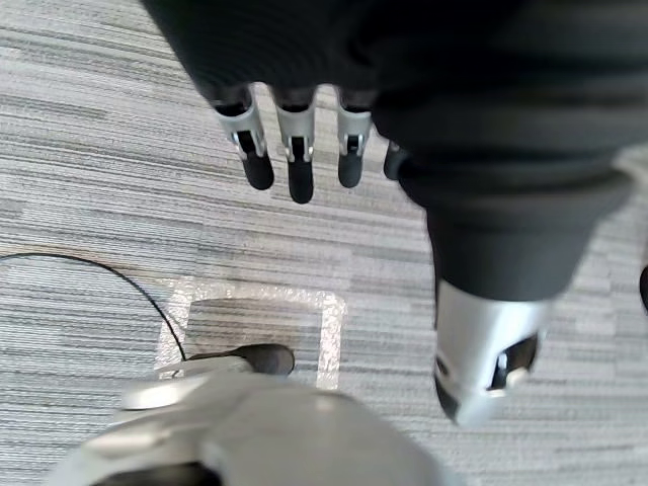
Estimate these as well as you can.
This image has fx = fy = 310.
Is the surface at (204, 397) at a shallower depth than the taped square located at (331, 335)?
yes
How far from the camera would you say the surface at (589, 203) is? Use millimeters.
~46 millimeters
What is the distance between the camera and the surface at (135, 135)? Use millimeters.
~578 millimeters
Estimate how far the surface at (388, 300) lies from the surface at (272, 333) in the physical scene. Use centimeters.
~23.6 centimeters
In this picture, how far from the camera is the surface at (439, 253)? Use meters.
~0.062 meters
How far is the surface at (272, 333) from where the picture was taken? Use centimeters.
~56.5 centimeters
